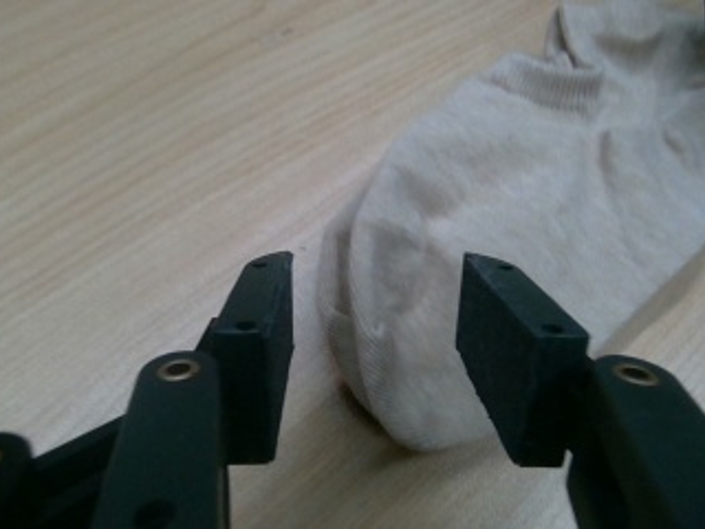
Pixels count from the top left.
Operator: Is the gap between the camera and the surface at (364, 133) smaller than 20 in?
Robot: Yes.
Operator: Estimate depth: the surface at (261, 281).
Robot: The estimated depth of the surface at (261, 281) from the camera is 3.6 in.
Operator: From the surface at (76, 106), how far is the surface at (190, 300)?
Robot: The surface at (76, 106) and the surface at (190, 300) are 4.0 in apart.
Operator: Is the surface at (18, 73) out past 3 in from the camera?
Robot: Yes.
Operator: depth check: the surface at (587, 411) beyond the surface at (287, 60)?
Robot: No.
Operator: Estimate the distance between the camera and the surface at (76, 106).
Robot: The surface at (76, 106) is at a depth of 7.1 in.
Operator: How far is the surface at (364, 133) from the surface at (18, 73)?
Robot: Straight-line distance, the surface at (364, 133) to the surface at (18, 73): 5.7 in.
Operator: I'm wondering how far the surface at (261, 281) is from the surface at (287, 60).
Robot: From the surface at (287, 60) to the surface at (261, 281) it is 5.4 in.
